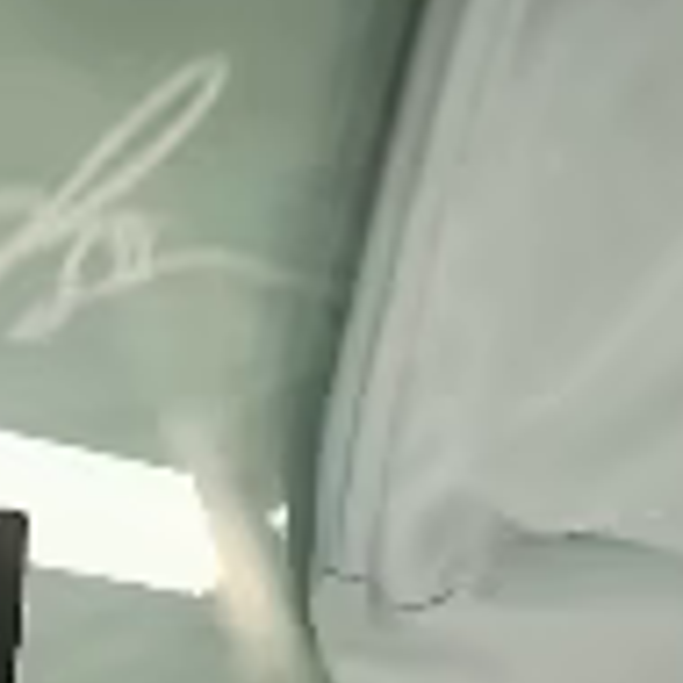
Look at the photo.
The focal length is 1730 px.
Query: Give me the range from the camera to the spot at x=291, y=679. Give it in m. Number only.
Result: 0.301
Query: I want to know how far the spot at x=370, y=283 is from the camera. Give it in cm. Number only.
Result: 25.7
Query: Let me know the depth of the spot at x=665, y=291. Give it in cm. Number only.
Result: 29.1
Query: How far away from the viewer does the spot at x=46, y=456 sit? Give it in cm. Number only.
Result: 24.4
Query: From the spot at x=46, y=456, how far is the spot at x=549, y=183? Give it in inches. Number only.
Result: 3.4
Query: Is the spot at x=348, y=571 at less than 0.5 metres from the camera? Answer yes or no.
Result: yes
